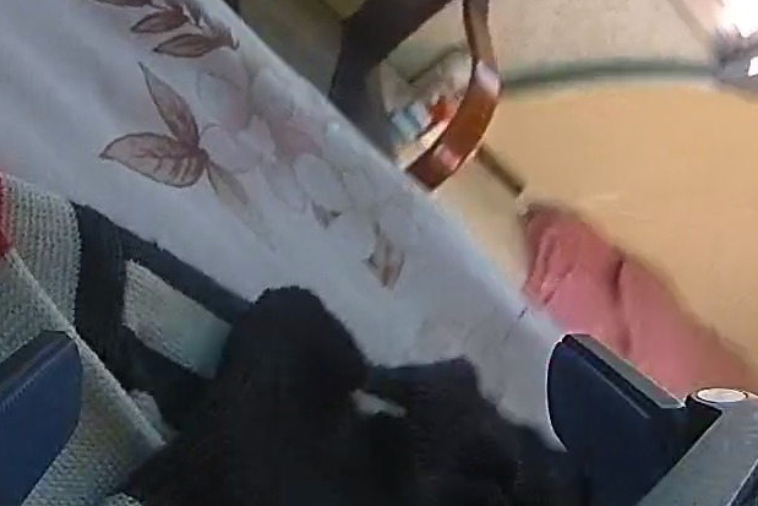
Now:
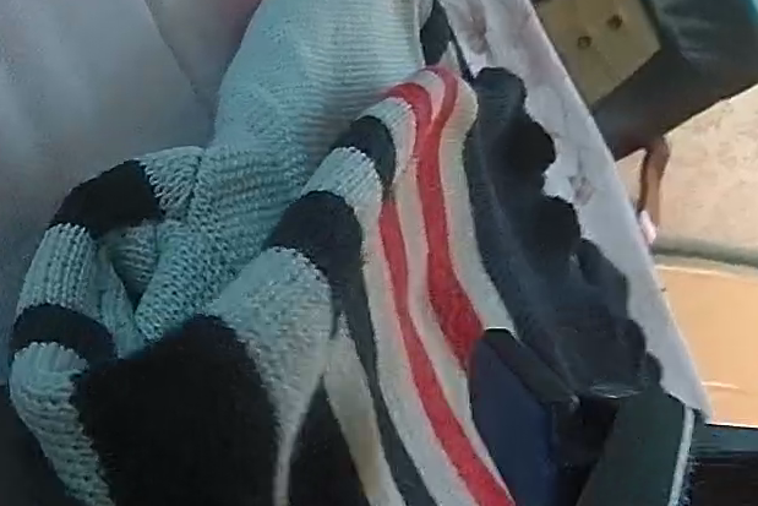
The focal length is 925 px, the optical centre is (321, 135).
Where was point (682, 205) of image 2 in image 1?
[516, 33]
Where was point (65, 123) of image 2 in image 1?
out of view
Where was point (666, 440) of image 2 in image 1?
on the gripper
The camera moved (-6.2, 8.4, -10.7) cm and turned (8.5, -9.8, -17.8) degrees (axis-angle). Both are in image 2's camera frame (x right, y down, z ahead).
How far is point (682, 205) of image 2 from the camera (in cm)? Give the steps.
Match in image 1: (516, 33)
Lens distortion: too large to triangulate
Depth by eye ≈ 172.9 cm
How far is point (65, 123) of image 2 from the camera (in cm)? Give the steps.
Match in image 1: out of view, so can't triangulate
Depth by eye ≈ 14.6 cm
